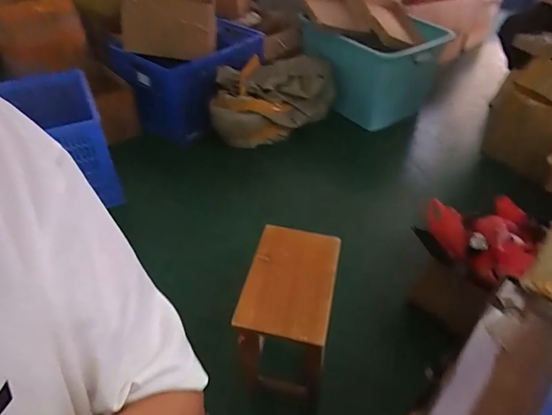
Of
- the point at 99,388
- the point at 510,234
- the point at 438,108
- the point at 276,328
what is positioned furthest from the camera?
the point at 438,108

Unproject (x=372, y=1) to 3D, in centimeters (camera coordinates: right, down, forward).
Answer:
(56.2, -119.9, 225.2)

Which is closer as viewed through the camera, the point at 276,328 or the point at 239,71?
the point at 276,328

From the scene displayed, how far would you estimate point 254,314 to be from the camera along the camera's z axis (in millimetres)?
848

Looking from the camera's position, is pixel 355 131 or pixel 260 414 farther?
pixel 355 131

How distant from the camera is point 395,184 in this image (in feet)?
5.905

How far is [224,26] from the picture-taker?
1949 millimetres

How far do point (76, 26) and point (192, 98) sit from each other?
1.969 feet

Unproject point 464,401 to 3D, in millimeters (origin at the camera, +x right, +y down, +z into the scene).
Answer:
(200, 205, 409)

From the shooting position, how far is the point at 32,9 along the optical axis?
1.675 m

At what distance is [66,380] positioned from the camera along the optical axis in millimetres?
229

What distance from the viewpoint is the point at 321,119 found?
177.7 centimetres

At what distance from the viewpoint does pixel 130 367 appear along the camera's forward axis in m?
0.258

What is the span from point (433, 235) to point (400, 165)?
2.302 feet

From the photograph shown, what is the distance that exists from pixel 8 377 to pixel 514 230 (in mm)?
1192

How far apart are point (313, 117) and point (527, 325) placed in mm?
1435

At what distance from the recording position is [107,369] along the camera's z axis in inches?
9.75

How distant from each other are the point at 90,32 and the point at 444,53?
196.2cm

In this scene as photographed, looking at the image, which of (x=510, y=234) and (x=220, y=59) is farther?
(x=220, y=59)

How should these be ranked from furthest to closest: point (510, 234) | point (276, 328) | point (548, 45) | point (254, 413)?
point (548, 45), point (254, 413), point (510, 234), point (276, 328)

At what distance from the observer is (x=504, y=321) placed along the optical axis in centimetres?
45.9

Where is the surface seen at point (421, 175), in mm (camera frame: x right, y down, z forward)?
(665, -144, 1774)

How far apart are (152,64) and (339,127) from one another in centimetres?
86.7
